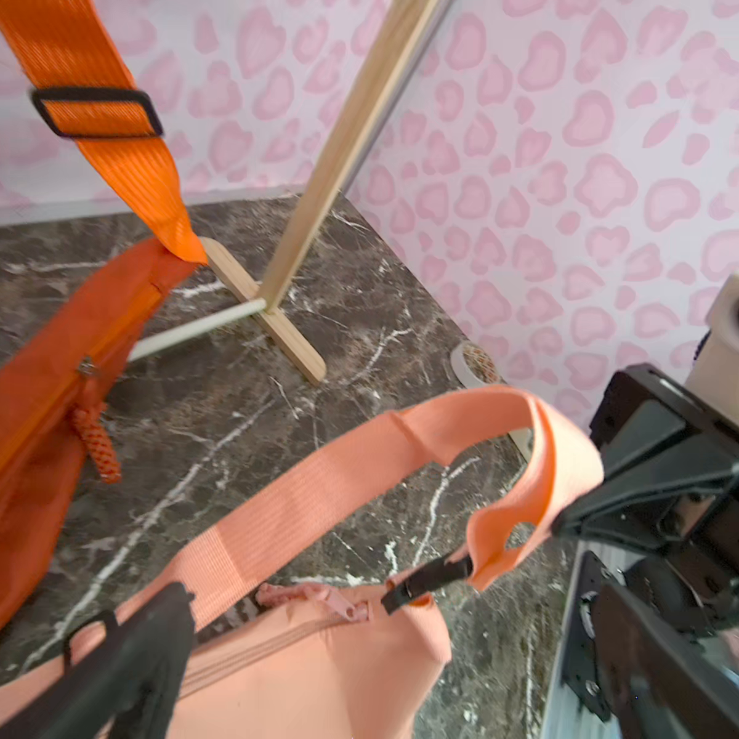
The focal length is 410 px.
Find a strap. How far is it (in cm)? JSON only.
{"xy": [61, 44], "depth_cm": 15.3}
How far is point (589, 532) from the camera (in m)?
0.189
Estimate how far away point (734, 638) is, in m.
0.704
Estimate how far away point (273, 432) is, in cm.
44.0
